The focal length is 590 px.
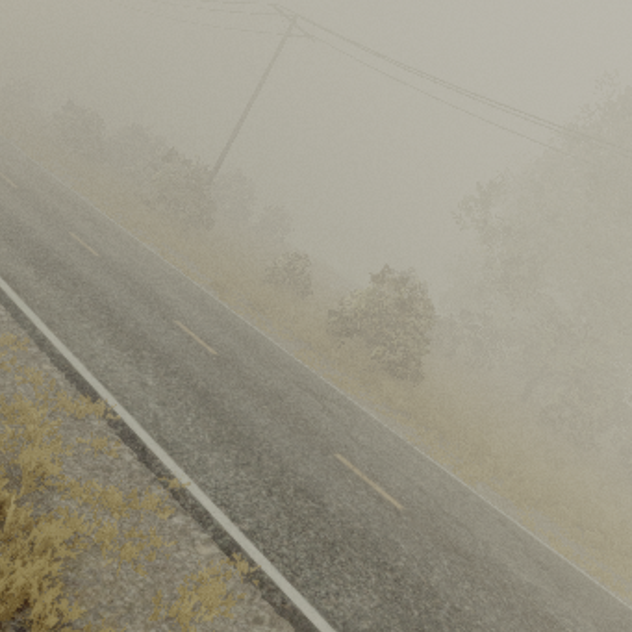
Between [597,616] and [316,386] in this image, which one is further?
[316,386]

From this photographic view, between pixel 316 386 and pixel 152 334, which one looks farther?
pixel 316 386

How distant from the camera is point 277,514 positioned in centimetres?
905

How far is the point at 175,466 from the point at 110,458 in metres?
0.86

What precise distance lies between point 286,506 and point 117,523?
2468 millimetres

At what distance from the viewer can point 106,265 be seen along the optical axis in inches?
687

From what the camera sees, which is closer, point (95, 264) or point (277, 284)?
point (95, 264)

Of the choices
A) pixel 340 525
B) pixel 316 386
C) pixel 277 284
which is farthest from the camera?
pixel 277 284

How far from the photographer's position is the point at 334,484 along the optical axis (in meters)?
10.6

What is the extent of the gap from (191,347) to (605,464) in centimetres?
1799

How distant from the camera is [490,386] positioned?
26.8 metres

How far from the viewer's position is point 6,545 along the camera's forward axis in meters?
6.69

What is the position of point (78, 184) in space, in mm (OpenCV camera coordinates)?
(-10467, -6058, 29135)

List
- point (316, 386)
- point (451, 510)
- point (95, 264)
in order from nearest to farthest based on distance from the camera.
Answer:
point (451, 510) < point (316, 386) < point (95, 264)

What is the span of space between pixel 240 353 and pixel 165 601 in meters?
8.72

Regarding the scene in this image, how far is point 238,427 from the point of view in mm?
11224

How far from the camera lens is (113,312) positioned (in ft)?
46.5

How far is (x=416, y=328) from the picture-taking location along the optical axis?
67.2 ft

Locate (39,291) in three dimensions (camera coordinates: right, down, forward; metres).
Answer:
(-5.56, -0.54, 13.57)

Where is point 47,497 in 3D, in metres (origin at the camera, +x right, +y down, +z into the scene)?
(-3.05, 2.11, 7.78)

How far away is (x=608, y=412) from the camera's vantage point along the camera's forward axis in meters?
23.5

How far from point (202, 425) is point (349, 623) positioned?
4.46 meters

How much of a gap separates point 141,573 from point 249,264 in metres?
23.1
